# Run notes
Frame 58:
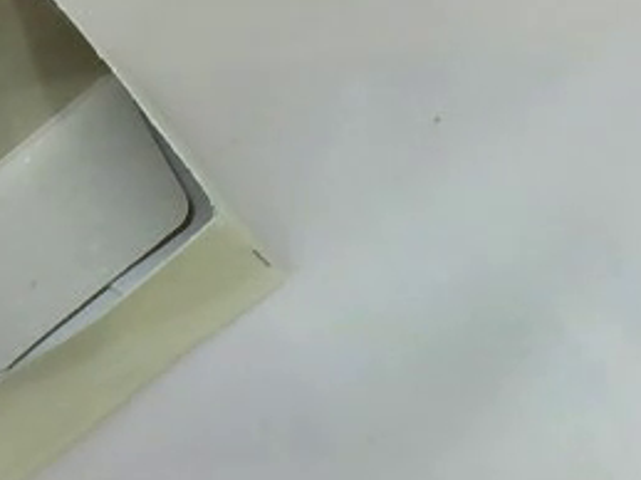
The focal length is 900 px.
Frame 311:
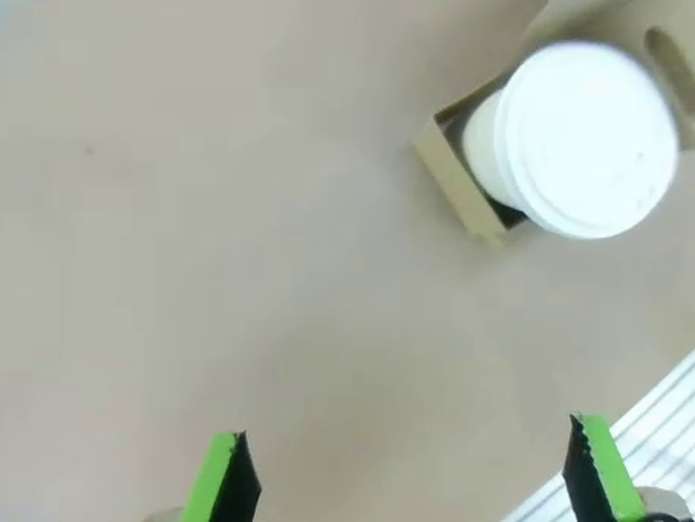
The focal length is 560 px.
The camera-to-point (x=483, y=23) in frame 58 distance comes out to 25.2 cm.
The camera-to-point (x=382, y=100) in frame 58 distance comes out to 25.1 cm.
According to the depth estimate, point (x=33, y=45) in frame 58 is 21.7 cm from the camera.
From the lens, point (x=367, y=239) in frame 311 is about 39.8 cm away.
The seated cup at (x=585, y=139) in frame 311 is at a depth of 22.6 cm.
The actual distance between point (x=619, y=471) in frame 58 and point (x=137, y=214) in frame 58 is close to 15.0 cm.
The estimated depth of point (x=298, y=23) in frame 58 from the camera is 25.8 cm.
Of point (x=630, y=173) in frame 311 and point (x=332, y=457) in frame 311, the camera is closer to point (x=630, y=173) in frame 311.
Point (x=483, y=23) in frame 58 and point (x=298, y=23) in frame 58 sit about 5.3 cm from each other.
